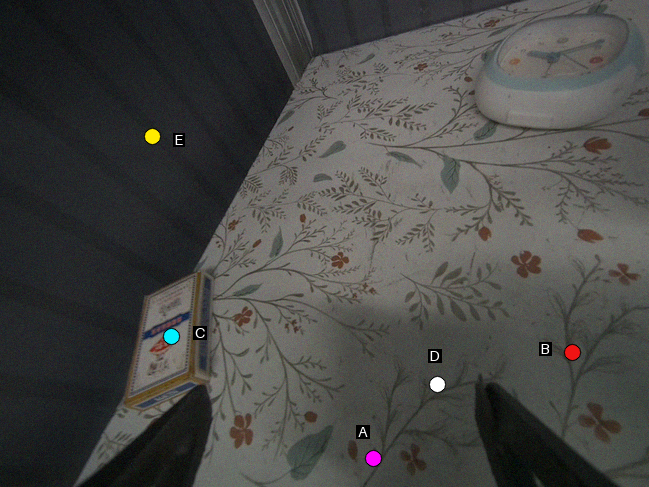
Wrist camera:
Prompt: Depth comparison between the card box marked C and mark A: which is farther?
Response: card box marked C

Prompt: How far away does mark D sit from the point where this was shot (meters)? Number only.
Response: 0.150

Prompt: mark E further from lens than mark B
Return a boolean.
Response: true

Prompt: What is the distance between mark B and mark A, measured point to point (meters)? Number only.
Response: 0.116

